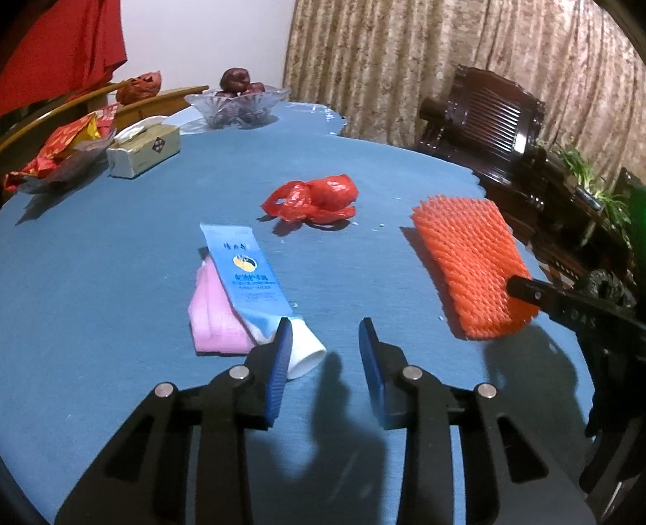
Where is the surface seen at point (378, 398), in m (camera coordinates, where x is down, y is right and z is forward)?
(0.042, 0.017, 0.069)

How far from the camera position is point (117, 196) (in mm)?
269

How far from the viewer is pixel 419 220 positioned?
0.764 feet

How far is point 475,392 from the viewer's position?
0.196ft

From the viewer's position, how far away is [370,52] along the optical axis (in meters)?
1.571

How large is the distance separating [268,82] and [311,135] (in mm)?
2135

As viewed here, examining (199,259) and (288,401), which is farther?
(199,259)

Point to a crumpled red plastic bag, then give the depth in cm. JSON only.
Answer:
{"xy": [314, 198], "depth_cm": 23.0}

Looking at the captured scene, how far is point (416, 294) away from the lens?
196mm

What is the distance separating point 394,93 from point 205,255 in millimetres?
2183

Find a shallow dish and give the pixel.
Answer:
(73, 167)

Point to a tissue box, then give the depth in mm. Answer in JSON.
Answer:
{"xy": [145, 151], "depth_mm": 303}

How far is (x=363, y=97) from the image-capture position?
1.860 meters

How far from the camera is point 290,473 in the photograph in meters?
0.095

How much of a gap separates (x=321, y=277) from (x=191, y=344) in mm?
110

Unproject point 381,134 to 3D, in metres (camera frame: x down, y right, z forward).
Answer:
(-1.127, 0.512, 1.996)

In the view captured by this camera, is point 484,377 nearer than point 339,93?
Yes

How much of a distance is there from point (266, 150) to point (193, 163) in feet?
0.411

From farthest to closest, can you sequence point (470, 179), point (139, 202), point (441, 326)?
1. point (470, 179)
2. point (139, 202)
3. point (441, 326)

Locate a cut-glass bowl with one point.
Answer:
(238, 105)

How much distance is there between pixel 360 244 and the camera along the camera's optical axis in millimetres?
235

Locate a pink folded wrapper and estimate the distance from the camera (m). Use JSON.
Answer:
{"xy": [211, 320], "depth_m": 0.135}

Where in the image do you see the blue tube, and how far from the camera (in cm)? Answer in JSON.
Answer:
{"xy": [250, 283], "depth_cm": 15.4}
